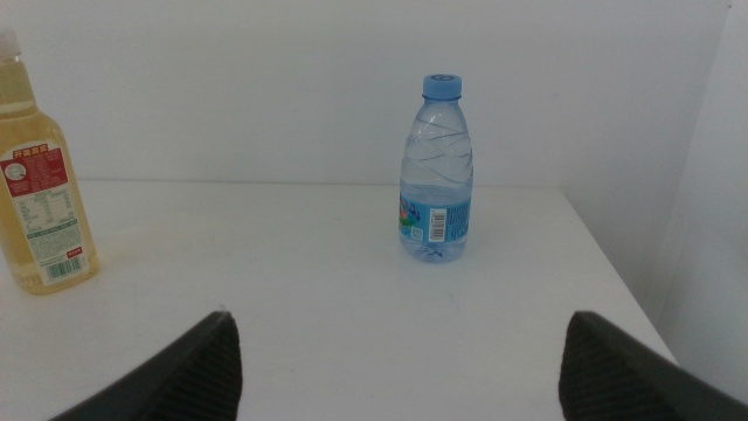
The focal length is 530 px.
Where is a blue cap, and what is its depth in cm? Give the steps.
Pixel: (442, 85)
Edges: (423, 87), (461, 87)
Span in pixels = 461 - 423 = 38 px
Actual span ≈ 3.0 cm
Depth = focal length × actual span / span in pixels = 530 × 3.0 / 38 = 41.8 cm
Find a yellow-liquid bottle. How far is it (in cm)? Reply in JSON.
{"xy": [44, 234], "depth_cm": 41.8}
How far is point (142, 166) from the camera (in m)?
0.645
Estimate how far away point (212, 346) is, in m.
0.101
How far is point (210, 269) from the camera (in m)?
0.474
